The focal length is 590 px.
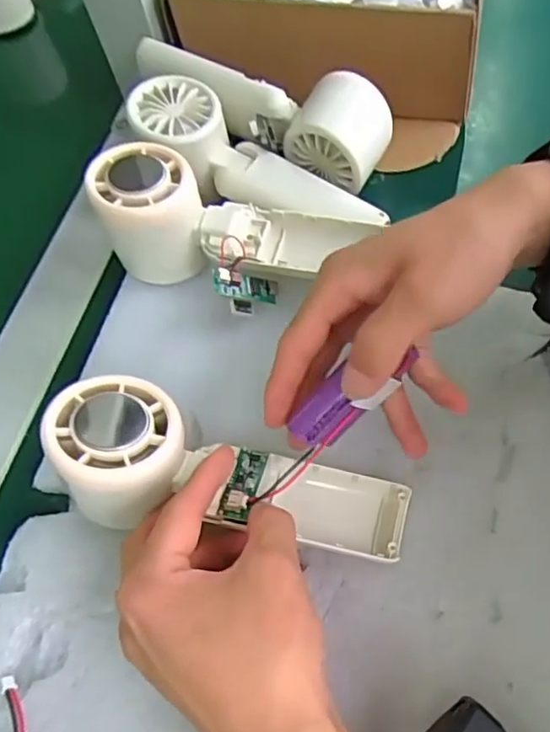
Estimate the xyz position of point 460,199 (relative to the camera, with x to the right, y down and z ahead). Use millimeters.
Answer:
(84, -70, 266)

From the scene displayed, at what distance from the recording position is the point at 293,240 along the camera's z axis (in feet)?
1.237

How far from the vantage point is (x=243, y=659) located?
0.645 ft

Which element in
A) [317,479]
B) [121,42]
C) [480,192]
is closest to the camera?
[480,192]

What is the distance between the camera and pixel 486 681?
0.766ft

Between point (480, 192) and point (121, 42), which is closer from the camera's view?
point (480, 192)

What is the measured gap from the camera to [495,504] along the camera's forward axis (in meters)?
0.281

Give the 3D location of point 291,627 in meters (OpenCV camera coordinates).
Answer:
(0.006, 0.097, 0.205)

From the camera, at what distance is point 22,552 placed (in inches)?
12.25

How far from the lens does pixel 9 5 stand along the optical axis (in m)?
0.572

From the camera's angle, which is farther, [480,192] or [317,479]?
[317,479]

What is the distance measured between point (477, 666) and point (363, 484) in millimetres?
104

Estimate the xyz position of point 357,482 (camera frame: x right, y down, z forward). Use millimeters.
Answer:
(43, 62, 294)

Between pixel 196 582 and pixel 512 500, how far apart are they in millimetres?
162

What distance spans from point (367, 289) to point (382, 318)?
0.068 feet

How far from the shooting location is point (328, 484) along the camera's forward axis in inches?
11.65

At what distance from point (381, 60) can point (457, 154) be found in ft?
0.248

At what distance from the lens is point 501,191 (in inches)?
10.37

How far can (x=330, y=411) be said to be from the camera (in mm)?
273

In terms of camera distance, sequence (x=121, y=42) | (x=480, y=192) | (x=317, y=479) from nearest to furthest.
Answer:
(x=480, y=192), (x=317, y=479), (x=121, y=42)

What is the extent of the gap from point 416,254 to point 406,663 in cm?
18.2

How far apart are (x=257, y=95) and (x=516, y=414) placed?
10.18 inches
